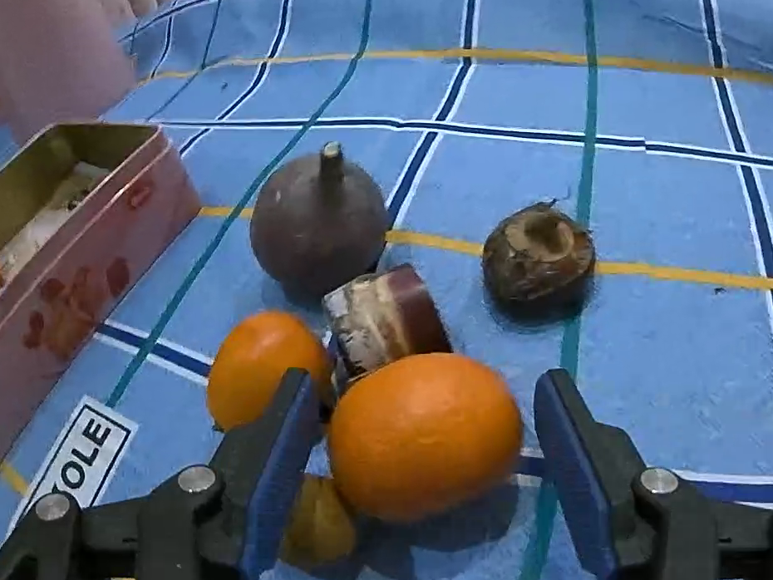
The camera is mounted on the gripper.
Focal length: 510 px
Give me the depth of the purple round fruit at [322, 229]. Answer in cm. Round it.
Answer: ~16 centimetres
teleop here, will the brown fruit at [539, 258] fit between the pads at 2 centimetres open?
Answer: Nope
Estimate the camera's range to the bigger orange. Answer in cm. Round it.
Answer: ~10 centimetres
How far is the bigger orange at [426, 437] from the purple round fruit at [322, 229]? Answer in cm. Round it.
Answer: ~8 centimetres
